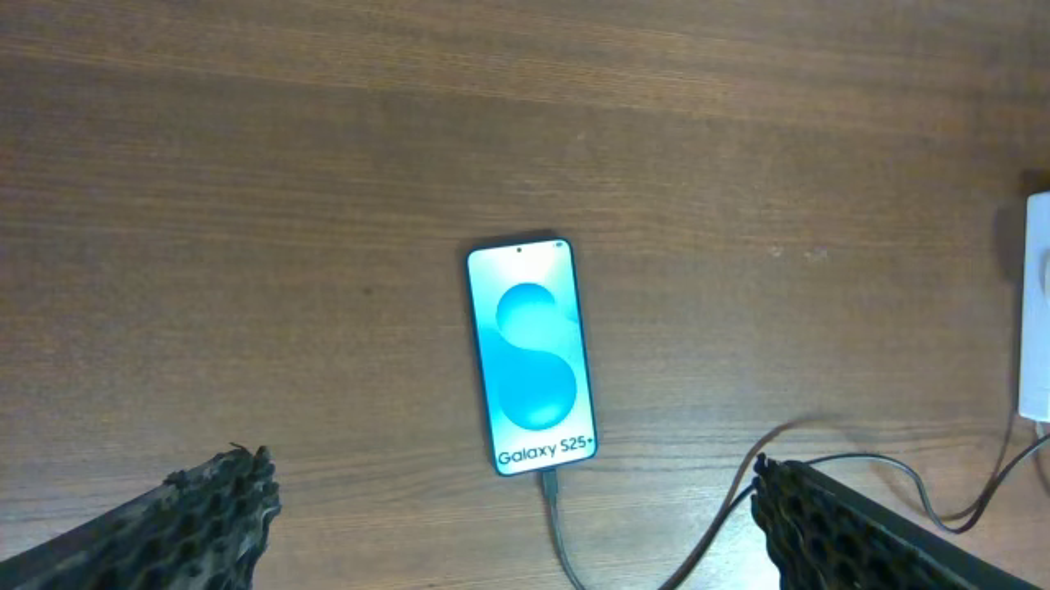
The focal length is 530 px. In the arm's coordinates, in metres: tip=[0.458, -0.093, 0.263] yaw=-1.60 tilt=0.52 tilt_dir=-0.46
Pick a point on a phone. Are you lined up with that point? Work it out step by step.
Phone: pixel (519, 272)
Where the gripper would land: (429, 351)
Gap right in the picture ≈ 0.059 m
Gap up in the picture ≈ 0.054 m
Picture right, in the arm's axes = (cos(yaw), sin(yaw)) = (cos(-1.60), sin(-1.60)) = (-0.029, -1.000)
Picture up, in the arm's axes = (-sin(yaw), cos(yaw)) = (1.000, -0.029)
Move = gap right × picture right + gap up × picture up = 0.059 × (-0.029, -1.000) + 0.054 × (1.000, -0.029) = (0.052, -0.061) m
New position = tip + move = (0.458, -0.093) + (0.052, -0.061) = (0.510, -0.154) m
Length of the move = √(0.052² + (-0.061)²) = 0.080 m
Lined up (within 0.02 m)? 0.080 ≥ 0.02, so no
